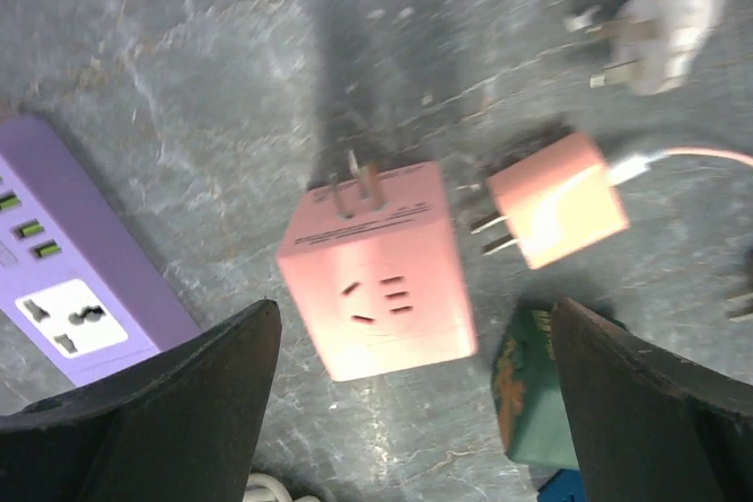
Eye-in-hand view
**Moving forward 6.7 centimetres, would the gripper's fingertips stop short of the purple power strip? (yes/no)**
no

**Does the claw lie to the right of the purple power strip here? (yes/no)**
yes

